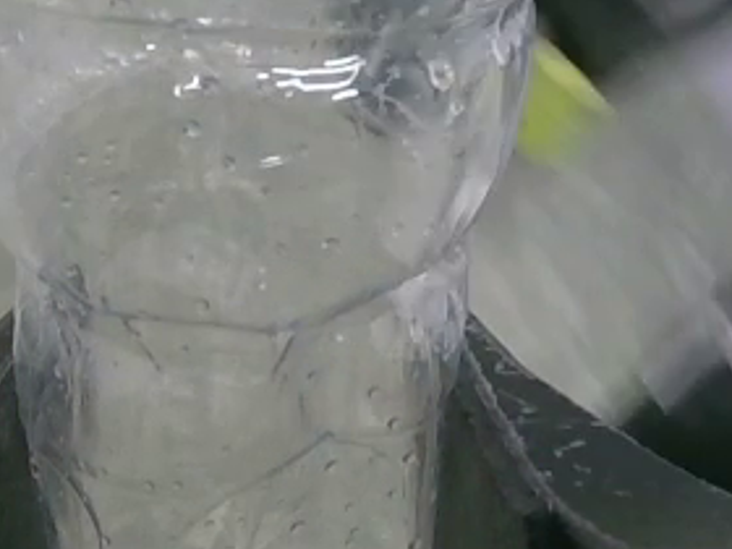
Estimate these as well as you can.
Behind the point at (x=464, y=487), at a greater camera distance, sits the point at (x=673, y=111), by 60.6 cm.
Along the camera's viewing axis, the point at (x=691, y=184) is 69.8 cm out.
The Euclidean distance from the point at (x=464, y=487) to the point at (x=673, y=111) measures 65.1 cm.
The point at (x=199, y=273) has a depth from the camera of 10.2 cm.
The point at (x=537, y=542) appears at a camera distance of 7.0 cm.
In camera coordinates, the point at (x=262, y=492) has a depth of 10.9 cm.
